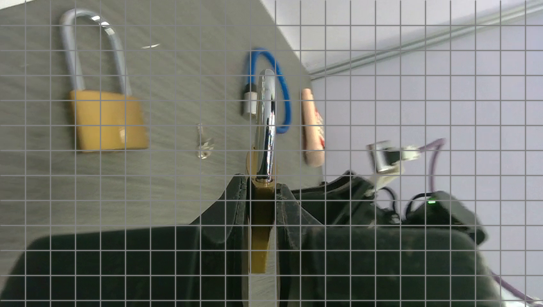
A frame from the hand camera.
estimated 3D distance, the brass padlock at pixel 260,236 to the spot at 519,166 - 864 mm
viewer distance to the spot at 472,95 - 784 mm
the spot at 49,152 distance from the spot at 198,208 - 155 mm
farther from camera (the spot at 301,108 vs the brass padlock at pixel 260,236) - the spot at 301,108
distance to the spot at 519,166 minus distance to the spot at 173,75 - 391 mm
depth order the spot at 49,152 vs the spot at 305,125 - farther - the spot at 305,125
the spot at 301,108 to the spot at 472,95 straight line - 491 mm
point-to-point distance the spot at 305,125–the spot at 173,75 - 491 mm
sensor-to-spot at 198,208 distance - 307 mm
